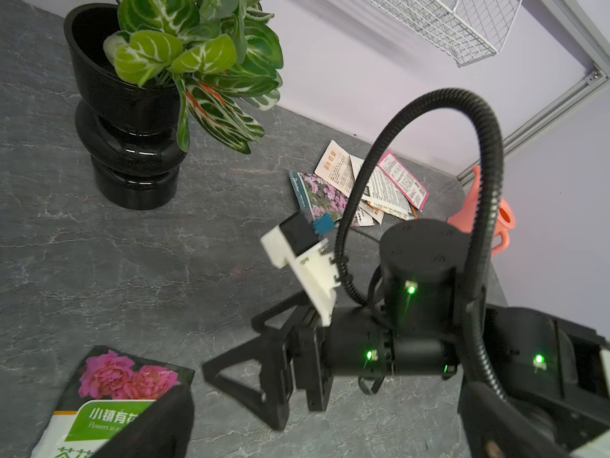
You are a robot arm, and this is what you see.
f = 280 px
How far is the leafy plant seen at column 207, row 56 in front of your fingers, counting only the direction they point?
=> Around 11.8 cm.
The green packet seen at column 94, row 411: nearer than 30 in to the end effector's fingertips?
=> Yes.
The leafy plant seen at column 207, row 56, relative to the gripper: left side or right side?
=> Left.
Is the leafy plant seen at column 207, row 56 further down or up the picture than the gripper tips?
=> Up.
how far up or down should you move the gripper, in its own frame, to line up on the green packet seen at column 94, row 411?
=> 15.8 cm down.
